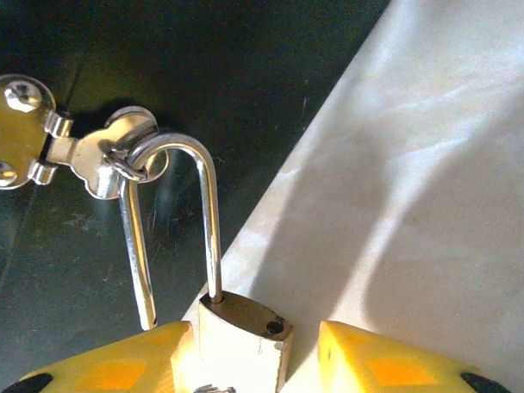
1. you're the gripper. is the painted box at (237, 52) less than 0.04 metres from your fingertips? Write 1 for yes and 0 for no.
0
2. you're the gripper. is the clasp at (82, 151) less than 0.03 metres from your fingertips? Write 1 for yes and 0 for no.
0
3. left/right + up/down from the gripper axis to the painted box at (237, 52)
0.005 metres left, 0.071 metres up
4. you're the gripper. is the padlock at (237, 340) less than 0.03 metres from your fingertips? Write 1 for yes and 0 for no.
1
